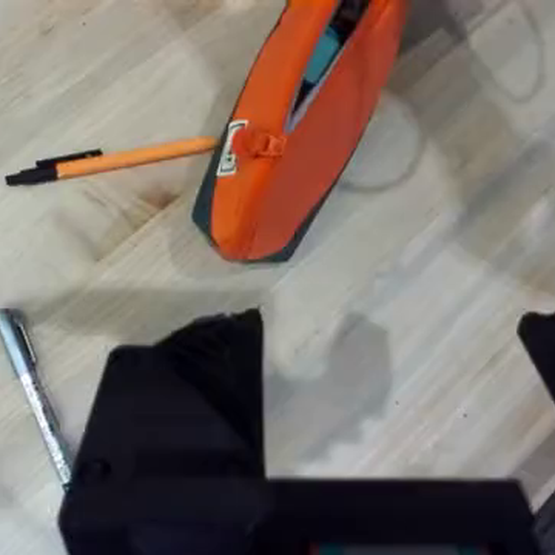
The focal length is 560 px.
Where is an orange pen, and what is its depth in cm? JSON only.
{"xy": [90, 162], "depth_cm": 38.0}
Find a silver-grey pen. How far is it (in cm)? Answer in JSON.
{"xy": [11, 324], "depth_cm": 36.1}
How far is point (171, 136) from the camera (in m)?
0.402
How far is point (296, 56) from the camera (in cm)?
32.3
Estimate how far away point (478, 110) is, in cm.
45.6
